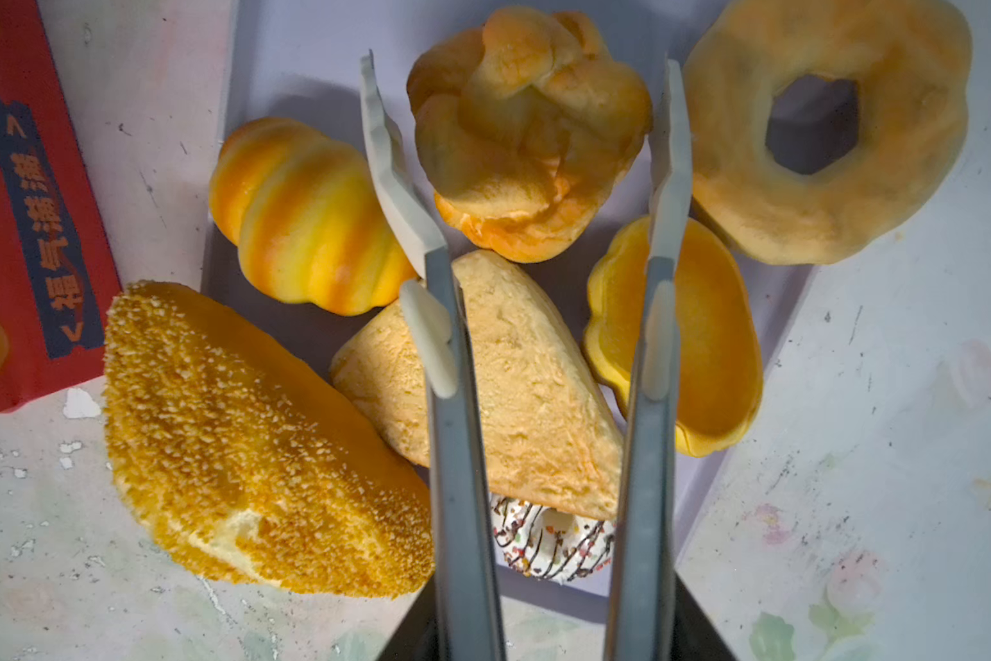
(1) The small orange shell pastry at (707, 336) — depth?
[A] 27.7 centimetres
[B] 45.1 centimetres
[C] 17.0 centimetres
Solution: [C] 17.0 centimetres
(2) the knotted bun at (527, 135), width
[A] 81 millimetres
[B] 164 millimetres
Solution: [A] 81 millimetres
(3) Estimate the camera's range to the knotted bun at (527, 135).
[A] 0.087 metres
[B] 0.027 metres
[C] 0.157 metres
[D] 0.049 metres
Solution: [C] 0.157 metres
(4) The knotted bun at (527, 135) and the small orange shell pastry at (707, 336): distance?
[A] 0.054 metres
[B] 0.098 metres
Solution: [B] 0.098 metres
